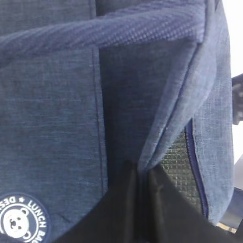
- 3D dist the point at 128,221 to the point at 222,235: 2.5 cm
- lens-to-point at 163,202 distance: 8.1 cm
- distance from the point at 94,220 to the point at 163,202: 2.3 cm
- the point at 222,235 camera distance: 6.5 cm
